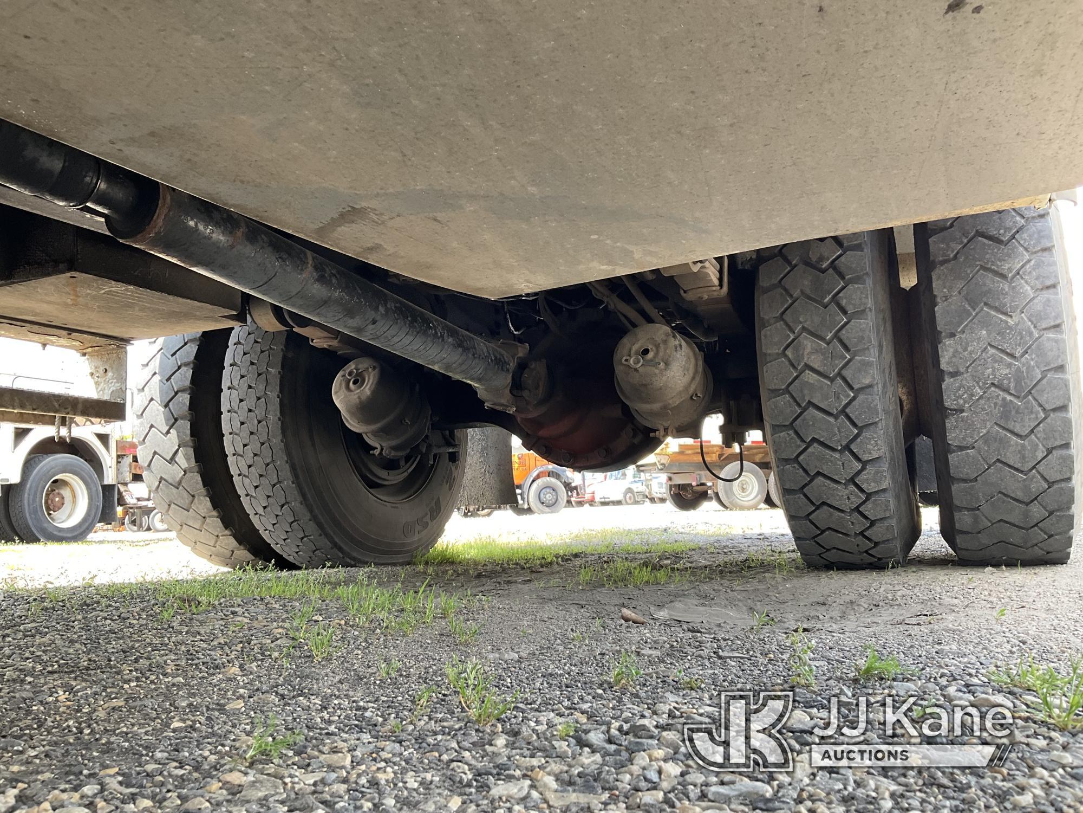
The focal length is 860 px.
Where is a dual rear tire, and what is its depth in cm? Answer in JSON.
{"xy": [279, 458], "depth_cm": 317.4}
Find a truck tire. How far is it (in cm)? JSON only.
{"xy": [834, 399], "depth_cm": 264.5}
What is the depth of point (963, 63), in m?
1.533
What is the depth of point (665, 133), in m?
1.661
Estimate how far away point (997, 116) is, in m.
1.656
